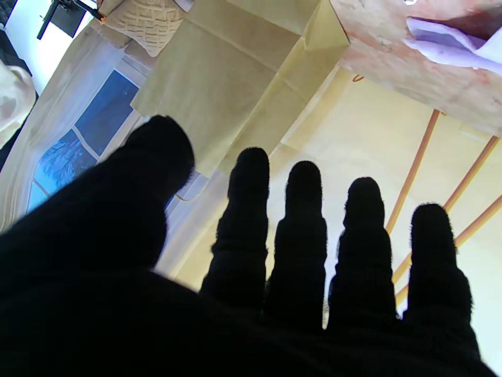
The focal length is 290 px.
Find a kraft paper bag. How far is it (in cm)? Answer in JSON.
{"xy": [249, 56], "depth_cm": 36.9}
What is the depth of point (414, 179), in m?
0.484
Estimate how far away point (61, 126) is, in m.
0.791
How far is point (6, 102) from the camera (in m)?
0.291
